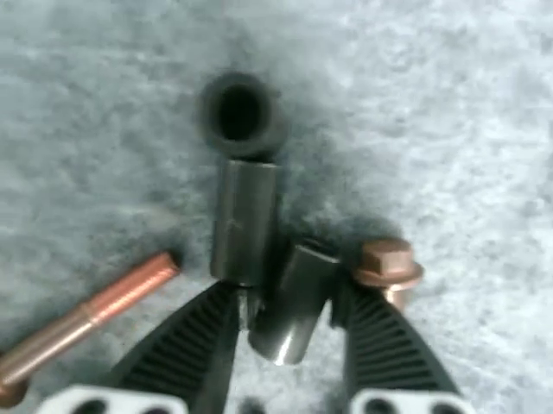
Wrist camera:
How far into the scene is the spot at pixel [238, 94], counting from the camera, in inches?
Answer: I'd estimate 4 in.
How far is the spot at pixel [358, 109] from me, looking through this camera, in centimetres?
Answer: 11 cm or so.
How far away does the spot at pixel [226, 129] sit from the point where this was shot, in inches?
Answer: About 4 in from the camera.
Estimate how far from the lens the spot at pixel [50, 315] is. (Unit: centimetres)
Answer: I'd estimate 13 cm.
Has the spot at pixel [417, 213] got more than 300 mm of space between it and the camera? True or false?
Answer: false
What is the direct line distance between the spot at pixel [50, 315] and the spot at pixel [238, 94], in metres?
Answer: About 0.09 m, straight-line.
